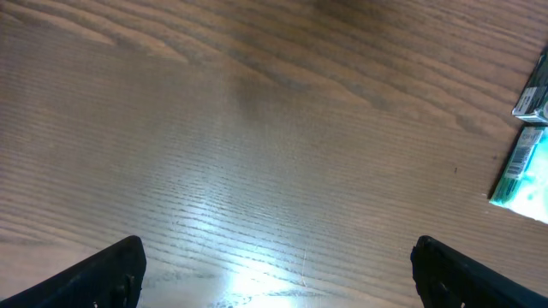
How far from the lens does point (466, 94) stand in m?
0.246

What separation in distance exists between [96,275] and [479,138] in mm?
297

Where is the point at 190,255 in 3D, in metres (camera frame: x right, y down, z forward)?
(-0.080, 0.093, 0.256)

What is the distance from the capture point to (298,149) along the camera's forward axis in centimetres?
24.7

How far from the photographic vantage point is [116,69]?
0.233 meters

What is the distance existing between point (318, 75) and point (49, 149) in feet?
0.795

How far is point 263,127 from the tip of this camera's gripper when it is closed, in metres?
0.160

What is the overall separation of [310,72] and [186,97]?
109 millimetres

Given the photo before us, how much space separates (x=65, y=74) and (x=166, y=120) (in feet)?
0.301

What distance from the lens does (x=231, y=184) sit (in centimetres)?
24.9

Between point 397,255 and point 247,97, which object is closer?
point 247,97

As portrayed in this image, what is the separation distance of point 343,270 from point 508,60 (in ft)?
0.790

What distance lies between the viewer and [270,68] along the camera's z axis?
23.8 cm

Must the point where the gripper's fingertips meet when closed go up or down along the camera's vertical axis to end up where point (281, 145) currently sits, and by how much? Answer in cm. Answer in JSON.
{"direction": "up", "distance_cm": 4.1}

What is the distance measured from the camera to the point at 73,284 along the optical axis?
64 millimetres

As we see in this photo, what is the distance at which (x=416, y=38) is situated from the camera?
238mm

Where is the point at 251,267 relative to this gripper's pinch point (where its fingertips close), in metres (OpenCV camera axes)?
(-0.023, 0.072, 0.165)

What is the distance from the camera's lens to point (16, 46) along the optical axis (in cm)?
22.8

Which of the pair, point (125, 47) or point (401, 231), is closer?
point (125, 47)

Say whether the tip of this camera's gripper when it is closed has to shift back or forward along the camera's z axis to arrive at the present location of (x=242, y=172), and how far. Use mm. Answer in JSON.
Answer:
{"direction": "forward", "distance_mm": 153}

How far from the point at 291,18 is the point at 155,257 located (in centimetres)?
24.6

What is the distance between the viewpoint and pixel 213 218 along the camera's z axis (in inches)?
9.95

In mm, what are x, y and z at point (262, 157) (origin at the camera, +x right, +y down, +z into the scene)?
(-12, 3, 247)

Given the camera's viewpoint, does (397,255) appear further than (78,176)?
Yes

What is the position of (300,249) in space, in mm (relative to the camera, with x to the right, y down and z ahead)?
(23, 89, 260)
